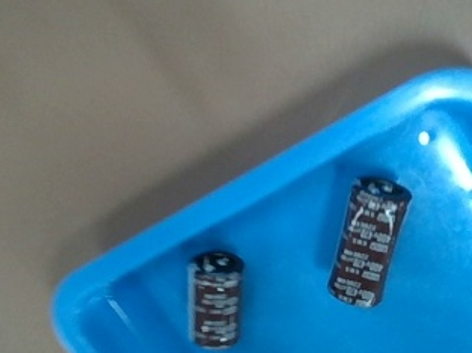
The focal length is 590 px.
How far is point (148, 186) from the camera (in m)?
0.325
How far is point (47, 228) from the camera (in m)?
0.342
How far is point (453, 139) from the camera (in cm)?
29.2
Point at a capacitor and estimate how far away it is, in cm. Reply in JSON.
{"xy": [379, 201], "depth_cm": 28.3}
